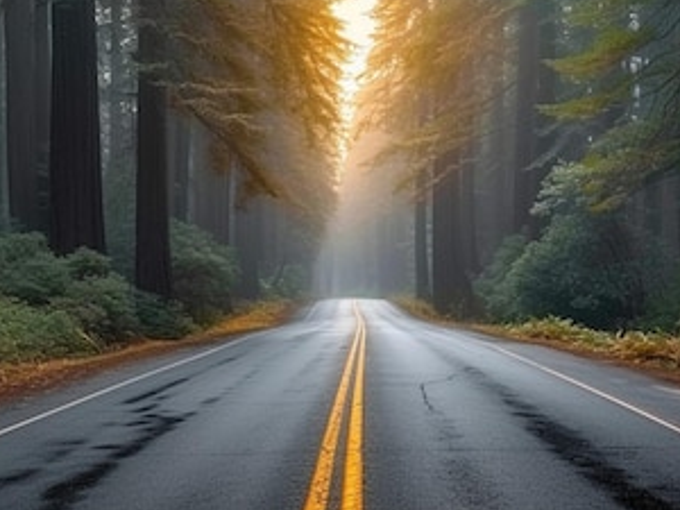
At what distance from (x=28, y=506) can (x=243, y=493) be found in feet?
4.81

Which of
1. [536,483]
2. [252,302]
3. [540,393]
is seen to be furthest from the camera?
[252,302]

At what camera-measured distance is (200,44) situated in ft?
80.4

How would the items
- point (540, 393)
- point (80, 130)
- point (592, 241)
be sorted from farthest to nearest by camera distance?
point (592, 241) → point (80, 130) → point (540, 393)

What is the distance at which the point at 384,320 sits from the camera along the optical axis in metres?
37.8

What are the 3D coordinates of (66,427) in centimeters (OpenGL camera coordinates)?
(-294, -186, -1022)

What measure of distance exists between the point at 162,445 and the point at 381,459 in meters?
2.19

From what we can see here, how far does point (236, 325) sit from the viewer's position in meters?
33.0

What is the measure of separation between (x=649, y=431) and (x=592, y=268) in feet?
70.2

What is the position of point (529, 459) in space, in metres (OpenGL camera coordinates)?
(1.60, -1.72, -7.91)

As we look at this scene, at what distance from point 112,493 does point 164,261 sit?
20126 millimetres

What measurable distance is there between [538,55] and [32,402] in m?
27.7

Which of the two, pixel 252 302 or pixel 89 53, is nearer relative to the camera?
pixel 89 53

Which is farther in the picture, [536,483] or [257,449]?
[257,449]

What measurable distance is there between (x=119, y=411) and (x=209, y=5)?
51.6 feet

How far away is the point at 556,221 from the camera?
31.9 metres

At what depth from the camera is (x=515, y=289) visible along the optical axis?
31.5m

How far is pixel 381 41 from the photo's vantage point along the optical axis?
3560 cm

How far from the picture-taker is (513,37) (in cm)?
3965

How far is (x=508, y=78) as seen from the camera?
4547cm

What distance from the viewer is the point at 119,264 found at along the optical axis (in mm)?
34004

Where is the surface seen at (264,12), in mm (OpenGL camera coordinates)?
(-2068, 6621, -25748)

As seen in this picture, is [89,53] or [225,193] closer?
[89,53]
